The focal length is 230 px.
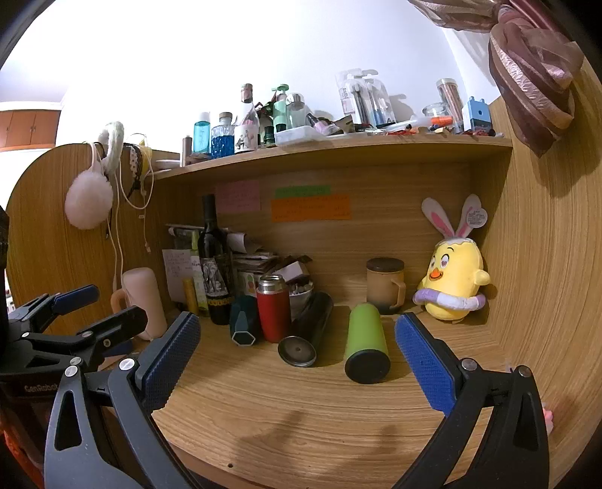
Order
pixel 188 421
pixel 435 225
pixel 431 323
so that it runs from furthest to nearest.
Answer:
pixel 435 225 → pixel 431 323 → pixel 188 421

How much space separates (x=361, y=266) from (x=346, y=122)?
370 mm

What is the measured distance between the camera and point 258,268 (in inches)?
21.05

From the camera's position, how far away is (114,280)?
390 millimetres

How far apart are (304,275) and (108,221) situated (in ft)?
1.573

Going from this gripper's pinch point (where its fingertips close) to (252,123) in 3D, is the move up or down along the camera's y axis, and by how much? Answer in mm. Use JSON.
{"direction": "up", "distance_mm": 283}

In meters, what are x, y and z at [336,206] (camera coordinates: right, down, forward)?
(0.099, -0.106, 0.564)

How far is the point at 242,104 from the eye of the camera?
409 mm

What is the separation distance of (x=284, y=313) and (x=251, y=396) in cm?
17.1

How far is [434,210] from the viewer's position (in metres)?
0.468

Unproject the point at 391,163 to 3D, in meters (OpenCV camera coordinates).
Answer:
(0.226, -0.203, 0.493)

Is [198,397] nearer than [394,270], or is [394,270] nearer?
[198,397]

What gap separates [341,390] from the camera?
0.937 ft

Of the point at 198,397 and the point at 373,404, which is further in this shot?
the point at 198,397

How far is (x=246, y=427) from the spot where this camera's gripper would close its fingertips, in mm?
219

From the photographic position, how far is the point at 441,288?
38.7 centimetres

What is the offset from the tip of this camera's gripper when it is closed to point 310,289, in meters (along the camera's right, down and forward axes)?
(0.033, 0.061, 0.423)

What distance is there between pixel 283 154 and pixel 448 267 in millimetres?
376

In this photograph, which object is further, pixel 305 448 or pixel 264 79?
pixel 264 79

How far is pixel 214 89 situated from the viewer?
1.987 ft

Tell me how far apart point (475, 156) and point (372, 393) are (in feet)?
1.541

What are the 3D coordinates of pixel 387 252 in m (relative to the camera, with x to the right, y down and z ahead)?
(0.226, 0.007, 0.550)

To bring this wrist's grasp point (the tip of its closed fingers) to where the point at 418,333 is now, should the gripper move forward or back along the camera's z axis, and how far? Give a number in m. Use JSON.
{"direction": "back", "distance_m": 0.042}

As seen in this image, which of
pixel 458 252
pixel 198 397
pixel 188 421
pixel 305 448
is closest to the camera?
pixel 305 448

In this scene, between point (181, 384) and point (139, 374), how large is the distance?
1.052 feet

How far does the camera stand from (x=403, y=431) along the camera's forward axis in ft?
0.623

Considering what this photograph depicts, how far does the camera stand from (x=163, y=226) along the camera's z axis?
1.788ft
